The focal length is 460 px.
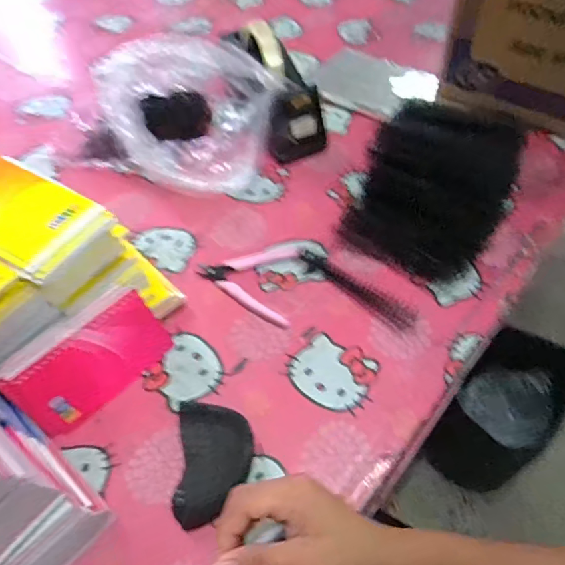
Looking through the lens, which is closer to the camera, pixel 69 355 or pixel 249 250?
pixel 69 355

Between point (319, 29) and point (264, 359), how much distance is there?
69.3 centimetres

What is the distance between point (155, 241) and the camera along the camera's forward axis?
0.573 m

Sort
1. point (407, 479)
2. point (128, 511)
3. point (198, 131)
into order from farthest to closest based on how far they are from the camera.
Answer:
point (407, 479) > point (198, 131) > point (128, 511)

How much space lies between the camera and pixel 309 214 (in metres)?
0.587

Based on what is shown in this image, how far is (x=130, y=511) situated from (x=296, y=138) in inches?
18.57

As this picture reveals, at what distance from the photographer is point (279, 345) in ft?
1.565

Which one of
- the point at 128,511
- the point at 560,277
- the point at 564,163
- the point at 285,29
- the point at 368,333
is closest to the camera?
the point at 128,511

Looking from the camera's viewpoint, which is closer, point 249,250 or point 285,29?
point 249,250

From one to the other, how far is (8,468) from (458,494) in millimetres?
1155

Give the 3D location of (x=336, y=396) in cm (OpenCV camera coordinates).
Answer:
(5.3, 11.2, 43.9)

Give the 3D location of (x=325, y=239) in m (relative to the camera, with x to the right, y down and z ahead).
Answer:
(0.052, -0.048, 0.556)

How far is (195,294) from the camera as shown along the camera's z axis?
0.520 meters

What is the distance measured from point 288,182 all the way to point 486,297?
11.36 inches

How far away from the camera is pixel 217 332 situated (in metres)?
0.490

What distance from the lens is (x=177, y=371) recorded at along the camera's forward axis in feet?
1.527

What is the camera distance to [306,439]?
0.416m

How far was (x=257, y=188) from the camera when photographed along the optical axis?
2.020 feet

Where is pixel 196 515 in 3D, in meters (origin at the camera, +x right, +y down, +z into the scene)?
(-0.071, 0.194, 0.372)

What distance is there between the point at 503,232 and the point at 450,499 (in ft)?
2.871

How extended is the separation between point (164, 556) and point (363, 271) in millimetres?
341

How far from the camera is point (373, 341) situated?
47.3 cm

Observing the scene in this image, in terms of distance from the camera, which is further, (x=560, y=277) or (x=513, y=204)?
(x=560, y=277)
